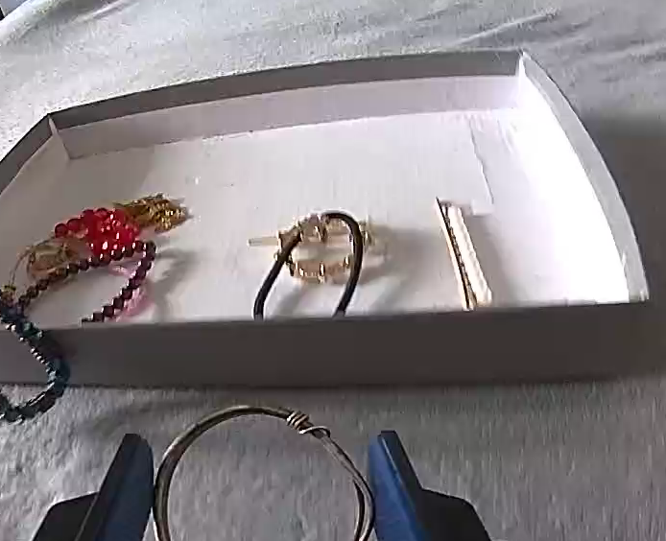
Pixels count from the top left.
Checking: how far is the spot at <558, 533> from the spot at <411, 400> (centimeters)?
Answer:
6.5 cm
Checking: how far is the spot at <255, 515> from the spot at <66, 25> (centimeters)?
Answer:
64.6 cm
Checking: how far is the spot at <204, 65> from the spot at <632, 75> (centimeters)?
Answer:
32.6 cm
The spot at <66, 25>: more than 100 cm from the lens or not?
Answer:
no
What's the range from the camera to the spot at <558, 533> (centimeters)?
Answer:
14.7 cm
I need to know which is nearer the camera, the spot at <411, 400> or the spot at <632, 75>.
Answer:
the spot at <411, 400>
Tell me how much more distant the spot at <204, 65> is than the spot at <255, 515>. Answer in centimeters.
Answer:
28.8 cm
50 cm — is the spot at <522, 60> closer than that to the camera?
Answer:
yes
